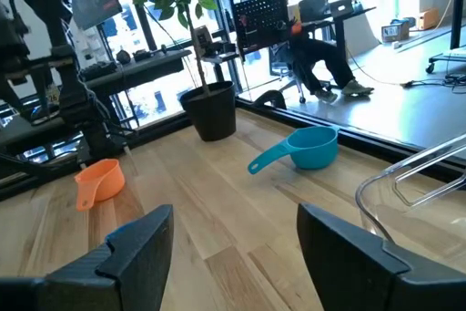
If the image were rotated 180 degrees, which side of the teal handle would the orange cup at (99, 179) be on, right or left?
Right
If someone pokes the left side of the teal handle from the camera's perspective, does it slide closer or farther with respect to the orange cup?
Farther
